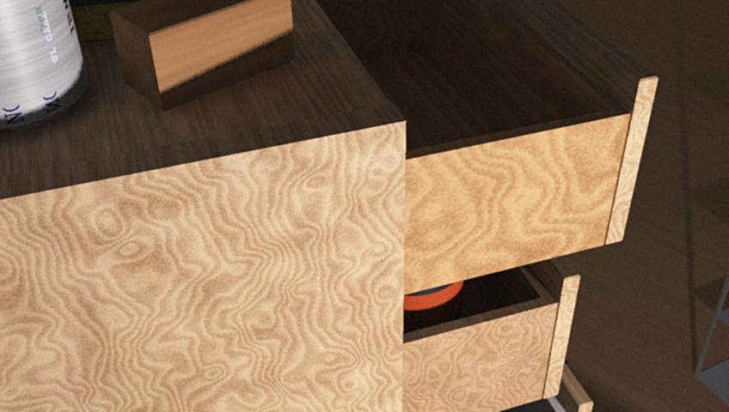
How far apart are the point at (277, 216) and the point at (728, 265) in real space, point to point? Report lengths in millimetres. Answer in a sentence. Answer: It comes to 2247 mm.
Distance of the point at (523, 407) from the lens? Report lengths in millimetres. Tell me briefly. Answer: Roughly 708 mm from the viewpoint.
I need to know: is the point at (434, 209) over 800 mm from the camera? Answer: Nope.
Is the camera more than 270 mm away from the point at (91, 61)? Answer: Yep.
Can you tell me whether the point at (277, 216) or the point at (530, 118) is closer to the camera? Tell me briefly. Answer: The point at (277, 216), by the look of it.
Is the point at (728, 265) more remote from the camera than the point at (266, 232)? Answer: Yep.
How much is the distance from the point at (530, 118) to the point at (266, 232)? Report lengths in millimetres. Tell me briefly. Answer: Estimated: 249 mm.
